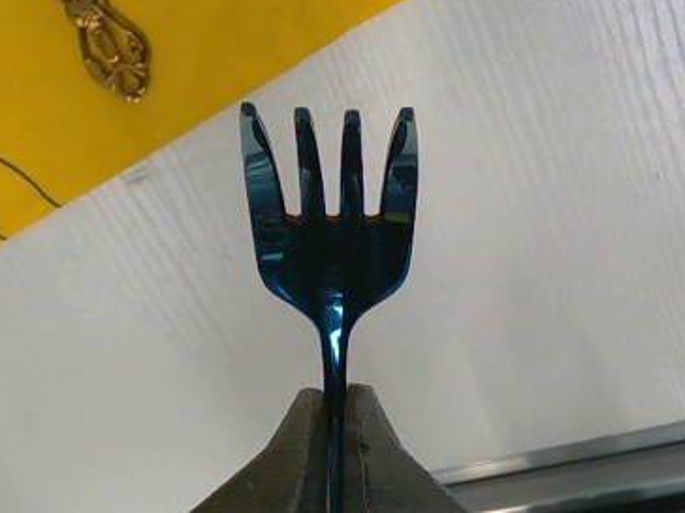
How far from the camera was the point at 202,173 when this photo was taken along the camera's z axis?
0.29 metres

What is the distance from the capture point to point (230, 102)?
270 mm

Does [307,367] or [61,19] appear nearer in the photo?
[61,19]

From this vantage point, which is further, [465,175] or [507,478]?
[507,478]

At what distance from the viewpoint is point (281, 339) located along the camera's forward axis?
317 mm

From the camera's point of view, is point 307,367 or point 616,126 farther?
point 307,367

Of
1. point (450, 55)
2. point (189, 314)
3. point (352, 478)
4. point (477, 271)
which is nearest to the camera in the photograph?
point (352, 478)

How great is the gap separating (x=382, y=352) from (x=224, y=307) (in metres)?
0.07

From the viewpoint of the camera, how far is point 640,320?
0.28m

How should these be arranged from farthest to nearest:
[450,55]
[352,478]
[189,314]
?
[189,314], [450,55], [352,478]

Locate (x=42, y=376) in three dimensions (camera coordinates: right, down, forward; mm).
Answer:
(-143, 57, 350)

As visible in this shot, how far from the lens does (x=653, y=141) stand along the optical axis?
0.25m

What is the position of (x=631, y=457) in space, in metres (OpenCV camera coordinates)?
(0.127, 0.089, 0.317)

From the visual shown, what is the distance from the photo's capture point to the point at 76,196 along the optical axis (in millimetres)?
299

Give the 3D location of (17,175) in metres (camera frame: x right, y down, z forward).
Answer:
(-0.130, -0.032, 0.300)

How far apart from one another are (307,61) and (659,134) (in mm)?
123

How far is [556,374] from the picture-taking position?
0.993 feet

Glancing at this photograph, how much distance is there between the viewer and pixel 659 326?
0.28 meters

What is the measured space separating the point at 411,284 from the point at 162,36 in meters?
0.13

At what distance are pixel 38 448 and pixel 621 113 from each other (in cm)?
31.6

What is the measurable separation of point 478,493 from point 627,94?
190 mm

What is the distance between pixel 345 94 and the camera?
26.3cm

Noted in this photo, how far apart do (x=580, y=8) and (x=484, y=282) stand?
10.5 centimetres
